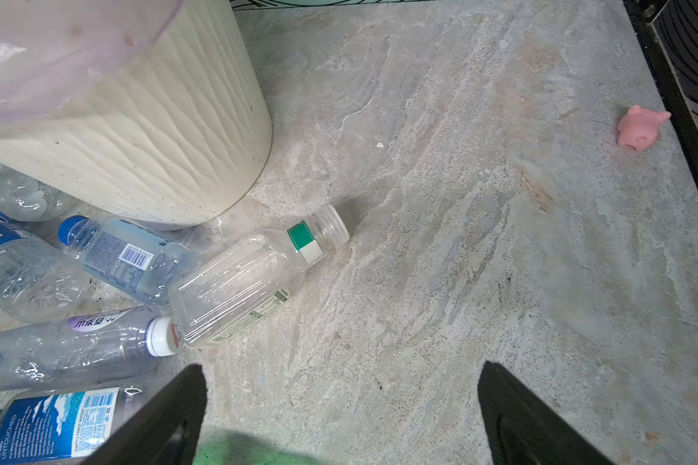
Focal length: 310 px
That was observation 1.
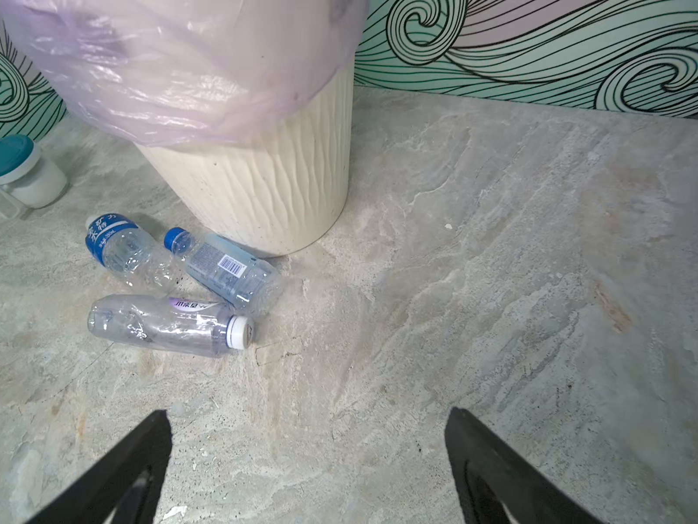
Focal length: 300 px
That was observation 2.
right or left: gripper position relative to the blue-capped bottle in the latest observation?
Right.

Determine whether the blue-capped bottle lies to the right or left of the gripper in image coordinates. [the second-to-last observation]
Left.

